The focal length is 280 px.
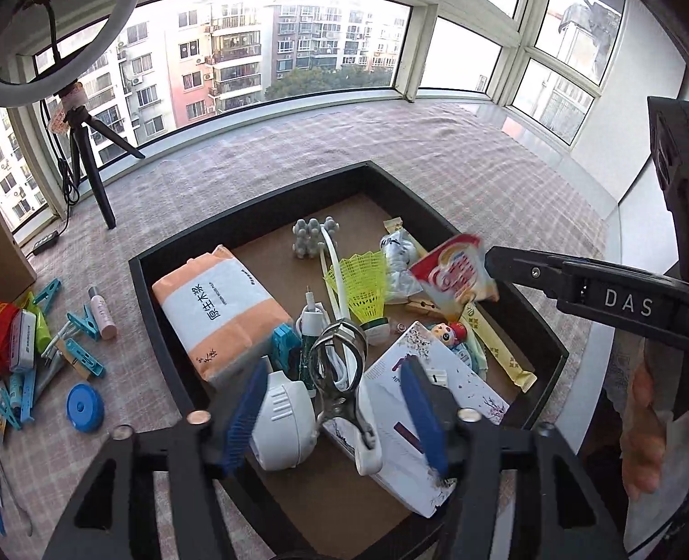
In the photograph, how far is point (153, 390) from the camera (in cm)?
19.7

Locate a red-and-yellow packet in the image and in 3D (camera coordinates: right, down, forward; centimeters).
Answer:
(456,275), at (7.6, -0.3, 17.8)

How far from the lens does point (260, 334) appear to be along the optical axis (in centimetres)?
19.8

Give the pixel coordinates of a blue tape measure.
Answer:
(83, 407)

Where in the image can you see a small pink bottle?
(102,313)

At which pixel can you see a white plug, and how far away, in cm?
[310,324], 21.7 cm

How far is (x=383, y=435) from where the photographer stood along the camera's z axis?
17.6 cm

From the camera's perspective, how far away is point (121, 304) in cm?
23.6

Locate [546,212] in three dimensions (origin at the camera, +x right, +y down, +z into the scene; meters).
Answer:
(0.428, -0.146, 0.466)

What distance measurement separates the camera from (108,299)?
0.772 ft

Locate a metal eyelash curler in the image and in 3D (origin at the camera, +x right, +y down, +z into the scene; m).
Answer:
[339,370], at (-0.003, 0.055, 0.164)

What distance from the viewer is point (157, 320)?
7.49 inches

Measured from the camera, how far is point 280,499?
0.166m

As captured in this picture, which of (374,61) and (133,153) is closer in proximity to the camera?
(133,153)

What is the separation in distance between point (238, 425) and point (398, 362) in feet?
0.514

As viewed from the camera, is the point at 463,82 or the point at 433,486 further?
the point at 463,82

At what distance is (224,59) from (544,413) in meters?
0.735

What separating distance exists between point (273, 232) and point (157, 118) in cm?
35.9

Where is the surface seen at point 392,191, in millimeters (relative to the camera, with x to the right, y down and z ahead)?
(61, -112, 337)

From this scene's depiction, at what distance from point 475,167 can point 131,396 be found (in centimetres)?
66.1

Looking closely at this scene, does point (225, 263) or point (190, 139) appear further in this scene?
point (190, 139)

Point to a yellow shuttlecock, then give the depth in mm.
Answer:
(362, 289), 250 mm

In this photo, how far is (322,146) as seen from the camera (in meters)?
0.450
